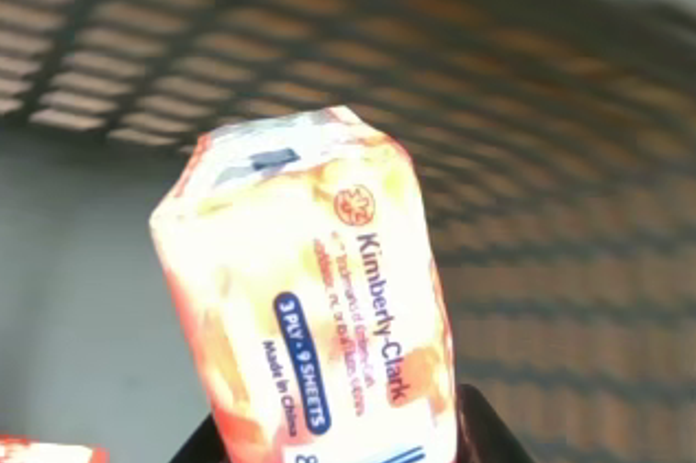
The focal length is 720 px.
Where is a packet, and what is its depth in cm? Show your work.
Location: (290, 233)
Endpoints: (200, 374), (447, 321)
Size in pixels = √((447 - 200)² + (374 - 321)²) = 253 px
Real size ≈ 2.6 cm
Distance = focal length × real size / size in pixels = 720 × 2.6 / 253 = 7.4 cm
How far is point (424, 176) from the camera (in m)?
0.385
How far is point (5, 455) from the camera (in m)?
0.311
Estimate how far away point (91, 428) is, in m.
0.336
